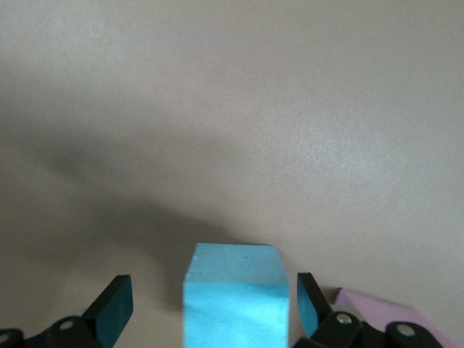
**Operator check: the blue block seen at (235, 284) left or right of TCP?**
right

